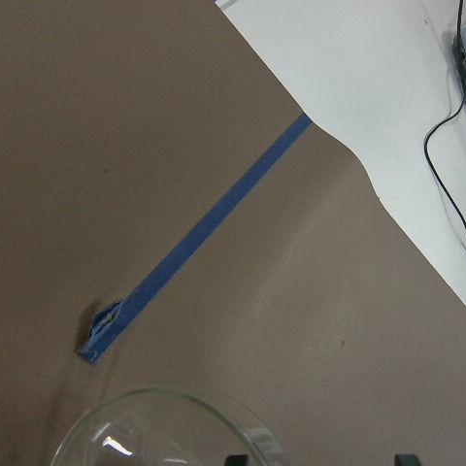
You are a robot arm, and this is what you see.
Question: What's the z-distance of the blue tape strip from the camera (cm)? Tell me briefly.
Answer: Maybe 22.0 cm.

